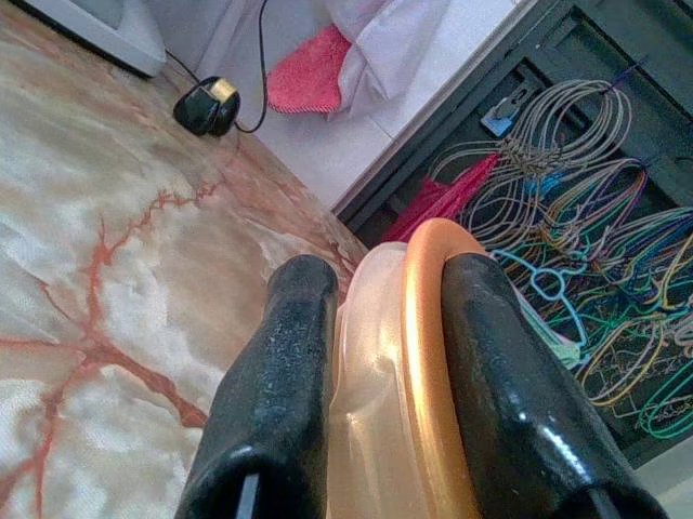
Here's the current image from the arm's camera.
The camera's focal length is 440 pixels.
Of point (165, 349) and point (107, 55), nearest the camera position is point (165, 349).
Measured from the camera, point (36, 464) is 6.6 inches away.
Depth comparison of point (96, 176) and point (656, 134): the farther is point (656, 134).
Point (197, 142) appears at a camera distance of 21.3 inches.
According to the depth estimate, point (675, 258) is 30.2 inches from the camera.
